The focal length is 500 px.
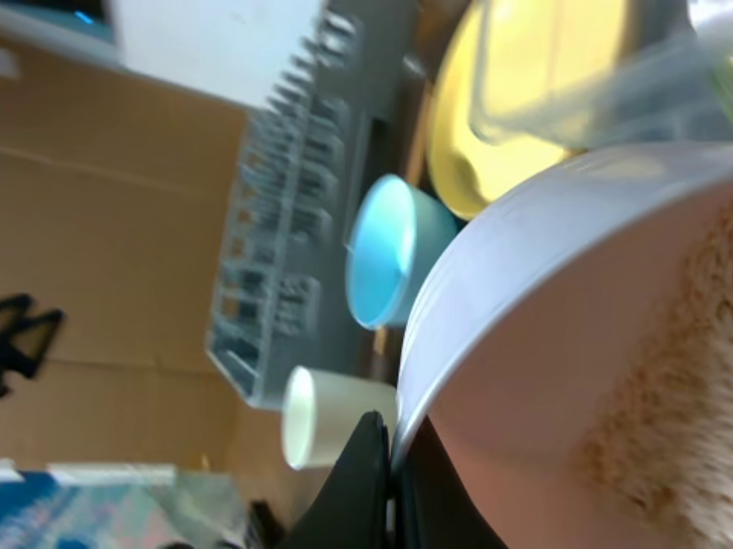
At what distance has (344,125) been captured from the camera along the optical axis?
515 mm

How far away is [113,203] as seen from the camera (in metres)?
1.025

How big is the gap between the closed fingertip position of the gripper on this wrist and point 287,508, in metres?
0.623

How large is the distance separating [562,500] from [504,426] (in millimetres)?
26

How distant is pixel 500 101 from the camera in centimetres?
34.4

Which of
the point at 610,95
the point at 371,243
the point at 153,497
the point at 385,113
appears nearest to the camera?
the point at 610,95

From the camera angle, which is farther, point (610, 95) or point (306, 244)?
point (306, 244)

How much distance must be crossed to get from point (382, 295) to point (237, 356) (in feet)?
1.534

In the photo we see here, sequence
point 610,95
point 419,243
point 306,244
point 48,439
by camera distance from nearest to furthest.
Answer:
1. point 610,95
2. point 419,243
3. point 306,244
4. point 48,439

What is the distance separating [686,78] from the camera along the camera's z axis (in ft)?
0.688

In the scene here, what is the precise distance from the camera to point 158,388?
1.052 metres

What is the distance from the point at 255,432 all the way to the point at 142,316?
36.1 centimetres

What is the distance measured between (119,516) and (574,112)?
1164 millimetres

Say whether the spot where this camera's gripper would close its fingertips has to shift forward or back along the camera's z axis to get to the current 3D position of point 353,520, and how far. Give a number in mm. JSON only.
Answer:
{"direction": "back", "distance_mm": 37}

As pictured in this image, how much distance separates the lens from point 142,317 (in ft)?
3.413

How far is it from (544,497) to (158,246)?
3.425 feet

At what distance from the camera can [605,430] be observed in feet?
0.450

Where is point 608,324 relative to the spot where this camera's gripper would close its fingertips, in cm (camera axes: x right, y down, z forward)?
(6.1, -2.1, 3.4)

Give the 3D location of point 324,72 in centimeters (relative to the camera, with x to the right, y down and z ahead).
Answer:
(-4.3, -20.8, 51.0)

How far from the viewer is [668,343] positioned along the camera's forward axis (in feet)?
0.428

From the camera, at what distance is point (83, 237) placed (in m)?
1.005

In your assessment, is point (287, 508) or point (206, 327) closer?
point (287, 508)

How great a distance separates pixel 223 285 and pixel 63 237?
1.161ft

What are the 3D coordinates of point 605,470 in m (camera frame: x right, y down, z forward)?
(0.067, 0.055, 0.136)

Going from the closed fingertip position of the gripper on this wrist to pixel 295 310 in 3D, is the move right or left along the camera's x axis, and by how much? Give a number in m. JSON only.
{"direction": "left", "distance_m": 0.073}

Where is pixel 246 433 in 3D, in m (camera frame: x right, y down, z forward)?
(-0.227, 0.304, 0.956)

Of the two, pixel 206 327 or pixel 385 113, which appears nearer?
pixel 385 113
